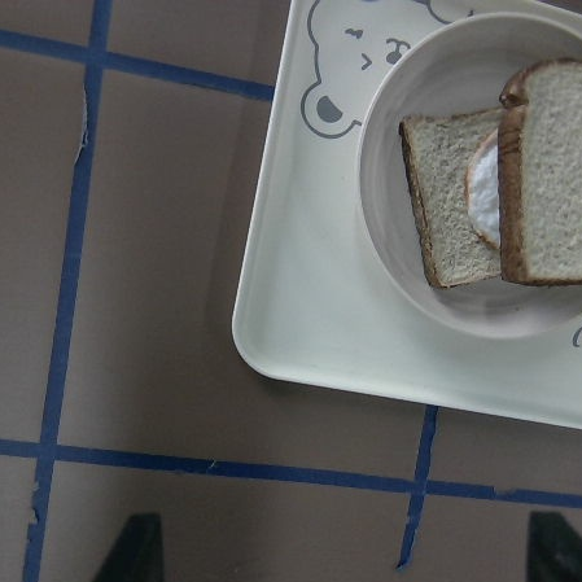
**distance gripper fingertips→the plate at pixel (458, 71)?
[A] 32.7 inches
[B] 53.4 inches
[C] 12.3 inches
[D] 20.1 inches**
[C] 12.3 inches

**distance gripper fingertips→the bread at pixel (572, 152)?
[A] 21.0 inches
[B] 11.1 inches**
[B] 11.1 inches

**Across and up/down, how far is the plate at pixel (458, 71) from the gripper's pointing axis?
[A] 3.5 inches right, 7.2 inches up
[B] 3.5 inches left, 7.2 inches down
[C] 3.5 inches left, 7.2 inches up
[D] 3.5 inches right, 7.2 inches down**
[A] 3.5 inches right, 7.2 inches up

